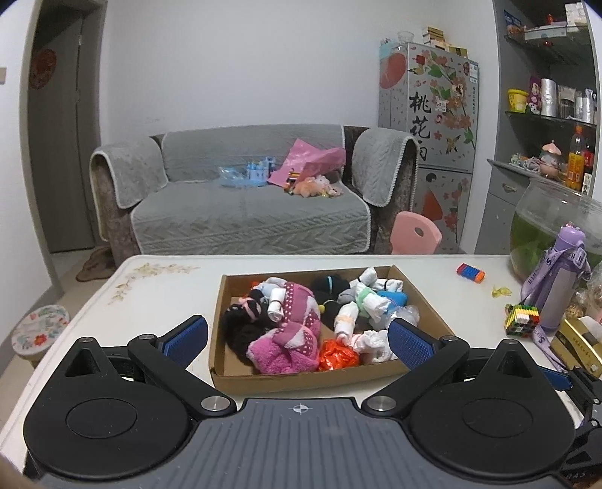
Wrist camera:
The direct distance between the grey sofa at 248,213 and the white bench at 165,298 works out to eighty centimetres.
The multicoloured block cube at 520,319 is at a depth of thirty-six centimetres.
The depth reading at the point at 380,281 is fifty-one centimetres.
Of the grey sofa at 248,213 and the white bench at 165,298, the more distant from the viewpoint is the grey sofa.
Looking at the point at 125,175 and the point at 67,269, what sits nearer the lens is the point at 125,175.
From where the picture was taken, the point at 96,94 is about one hundred thirty-eight centimetres away.
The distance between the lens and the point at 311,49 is one hundred fifty centimetres.
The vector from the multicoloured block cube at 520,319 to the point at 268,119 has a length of one hundred seventy-seven centimetres.
